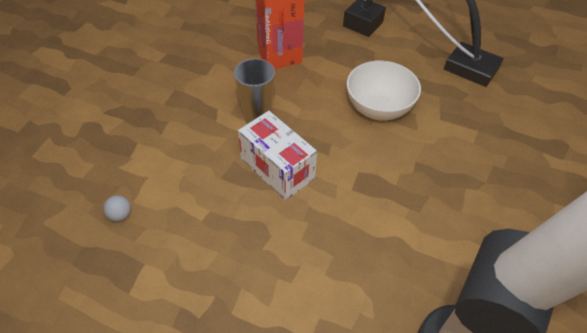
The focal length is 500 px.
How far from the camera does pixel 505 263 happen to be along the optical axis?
1.510 ft

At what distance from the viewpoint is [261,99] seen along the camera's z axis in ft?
2.73

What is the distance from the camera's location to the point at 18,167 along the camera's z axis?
2.716ft

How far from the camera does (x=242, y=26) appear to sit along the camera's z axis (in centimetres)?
106.8

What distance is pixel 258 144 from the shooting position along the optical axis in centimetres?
77.0

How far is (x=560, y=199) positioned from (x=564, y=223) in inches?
18.48

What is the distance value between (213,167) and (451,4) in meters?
0.67

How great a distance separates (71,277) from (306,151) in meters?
0.39

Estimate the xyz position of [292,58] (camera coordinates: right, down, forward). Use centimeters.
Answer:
(-0.4, -21.1, 98.0)

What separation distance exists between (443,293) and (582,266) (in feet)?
1.12

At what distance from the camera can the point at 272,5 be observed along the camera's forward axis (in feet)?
2.85

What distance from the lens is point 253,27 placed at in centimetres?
106.6

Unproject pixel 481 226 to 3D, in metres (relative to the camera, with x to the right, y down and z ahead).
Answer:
(0.286, 0.091, 0.774)

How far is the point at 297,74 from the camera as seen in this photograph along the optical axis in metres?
0.98

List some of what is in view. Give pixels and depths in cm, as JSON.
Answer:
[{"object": "bowl", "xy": [383, 90], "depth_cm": 94.2}, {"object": "cup", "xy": [255, 94], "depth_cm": 81.7}, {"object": "ball", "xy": [117, 208], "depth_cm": 74.0}, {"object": "box", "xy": [279, 6], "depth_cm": 87.6}]
